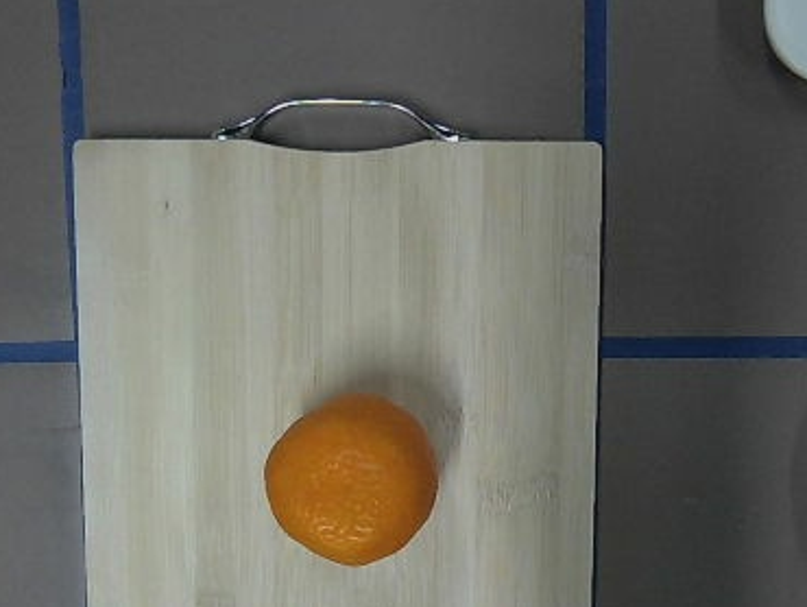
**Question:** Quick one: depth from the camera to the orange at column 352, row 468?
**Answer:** The camera is 40.6 centimetres from the orange at column 352, row 468.

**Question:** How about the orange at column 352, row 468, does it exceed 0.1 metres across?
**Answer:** no

